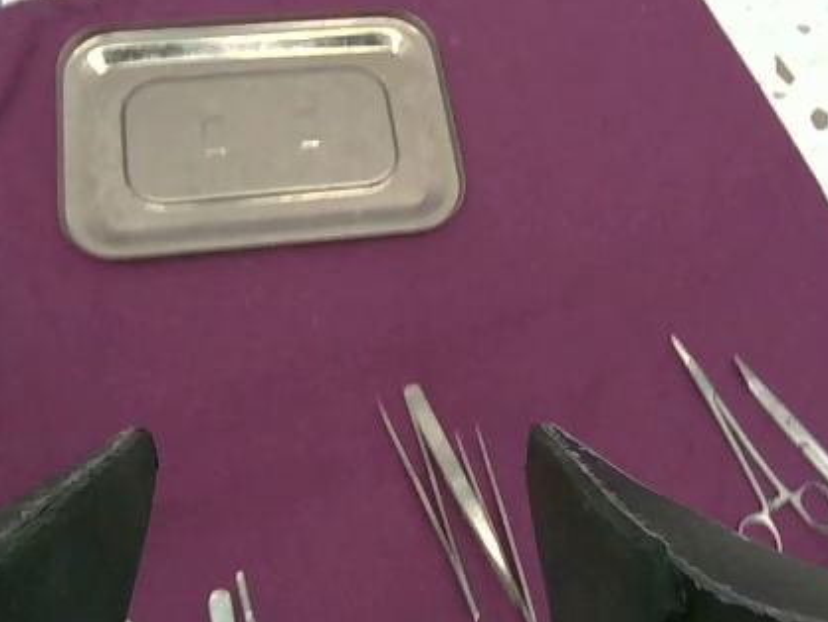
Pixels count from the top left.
Input: Lateral offset, tool tip to the tray seen at (210, 137)?
Options: left 99 mm | right 99 mm
Output: left 99 mm
Input: What is the lateral distance, with direction, from the gripper tips to the purple cloth seen at (642, 205)?
Options: right 179 mm | left 179 mm
Output: right 179 mm
Input: What's the z-distance of the purple cloth seen at (642, 205) from the camera?
Options: 506 mm | 291 mm
Output: 506 mm
Input: Give me the depth of the tray seen at (210, 137).
Options: 487 mm | 696 mm
Output: 487 mm
